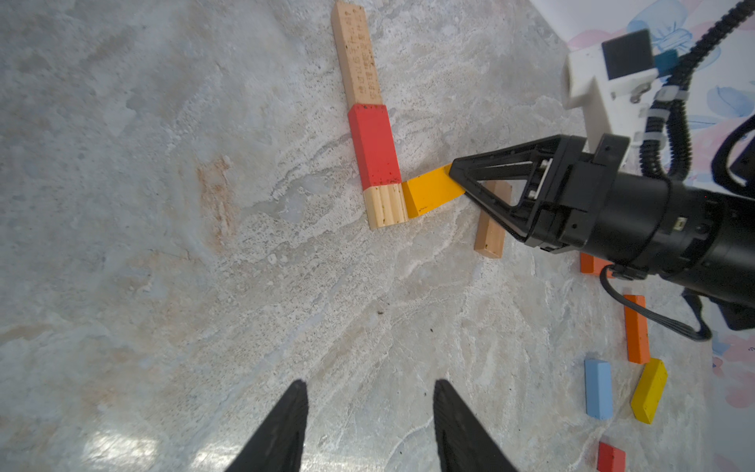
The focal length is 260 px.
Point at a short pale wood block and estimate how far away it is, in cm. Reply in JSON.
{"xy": [385, 203], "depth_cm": 20.5}
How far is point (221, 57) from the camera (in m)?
0.175
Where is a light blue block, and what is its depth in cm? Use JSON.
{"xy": [598, 388], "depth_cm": 31.8}
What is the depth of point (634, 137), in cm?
18.1
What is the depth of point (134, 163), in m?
0.149
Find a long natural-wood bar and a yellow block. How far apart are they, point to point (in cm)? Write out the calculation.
Long natural-wood bar: at (358, 52), depth ≈ 20.6 cm
Yellow block: at (650, 390), depth ≈ 37.6 cm
Offset across the image ≈ 53.0 cm
Depth offset = 37.6 - 20.6 = 17.0 cm
Total distance = sqrt(offset across the image^2 + depth offset^2) = sqrt(53.0^2 + 17.0^2) = 55.7 cm
